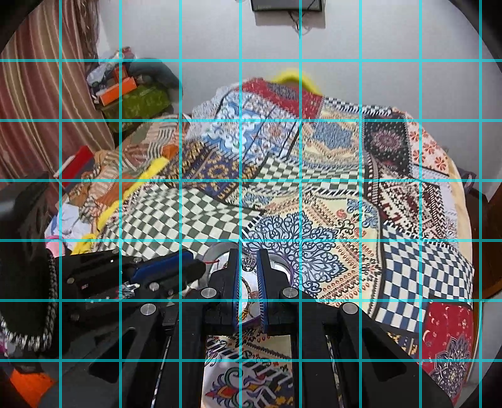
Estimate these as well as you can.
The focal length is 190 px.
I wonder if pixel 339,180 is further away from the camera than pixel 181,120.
No
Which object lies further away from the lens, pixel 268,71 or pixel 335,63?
Pixel 268,71
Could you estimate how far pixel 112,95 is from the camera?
939 mm
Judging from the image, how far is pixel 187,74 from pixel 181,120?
731 mm
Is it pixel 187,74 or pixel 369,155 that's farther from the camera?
Pixel 187,74
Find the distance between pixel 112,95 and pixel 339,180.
1458 mm
